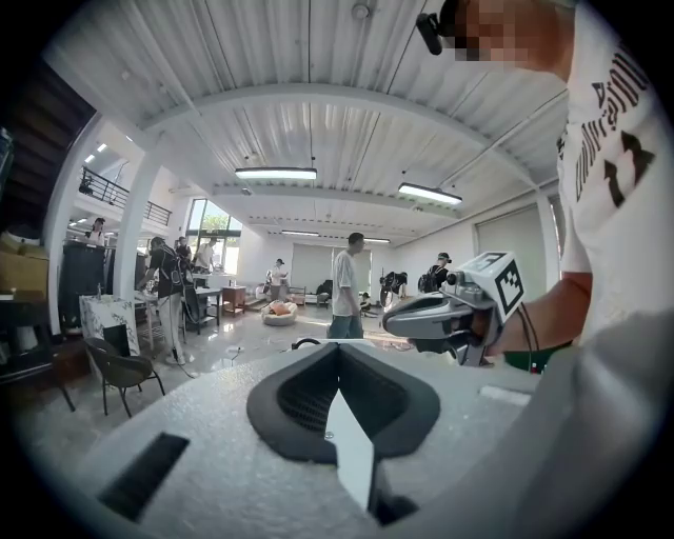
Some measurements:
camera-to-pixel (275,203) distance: 3.60 metres
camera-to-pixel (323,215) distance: 4.23 metres
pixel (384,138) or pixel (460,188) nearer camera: pixel (384,138)
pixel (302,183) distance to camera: 2.84 metres
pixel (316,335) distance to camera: 3.15 metres
